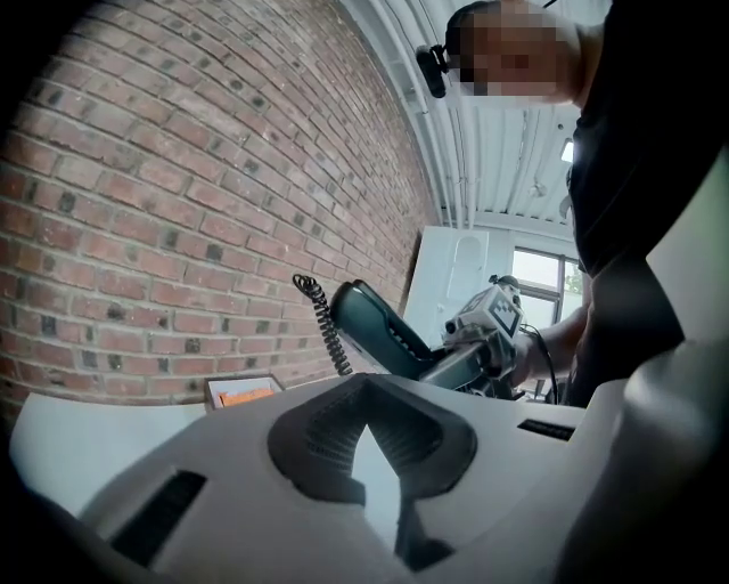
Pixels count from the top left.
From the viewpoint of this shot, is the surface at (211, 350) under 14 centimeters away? no
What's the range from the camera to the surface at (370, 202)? 82.4 centimeters
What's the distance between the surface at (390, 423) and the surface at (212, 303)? 47.6 centimeters
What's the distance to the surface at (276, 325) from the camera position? 52.3 centimeters
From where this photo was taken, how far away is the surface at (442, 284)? 129.4 centimeters
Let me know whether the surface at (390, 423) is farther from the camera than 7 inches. no
